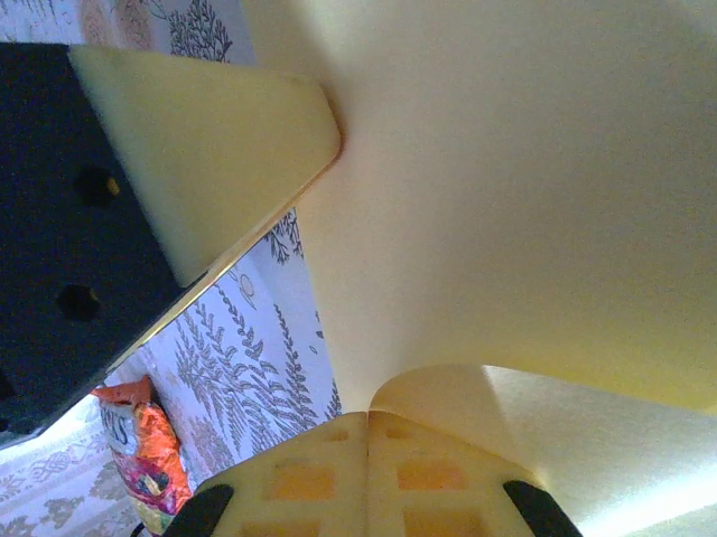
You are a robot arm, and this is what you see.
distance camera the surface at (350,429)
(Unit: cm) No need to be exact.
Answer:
Around 8 centimetres.
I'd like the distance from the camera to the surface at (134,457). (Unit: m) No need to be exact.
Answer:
Maybe 0.29 metres.
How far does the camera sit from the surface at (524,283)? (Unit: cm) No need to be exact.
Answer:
Around 7 centimetres.
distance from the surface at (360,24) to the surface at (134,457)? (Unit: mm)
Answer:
It's about 317 millimetres.
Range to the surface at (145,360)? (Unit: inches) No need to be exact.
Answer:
The camera is 12 inches from the surface at (145,360).
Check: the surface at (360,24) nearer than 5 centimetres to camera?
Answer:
No.
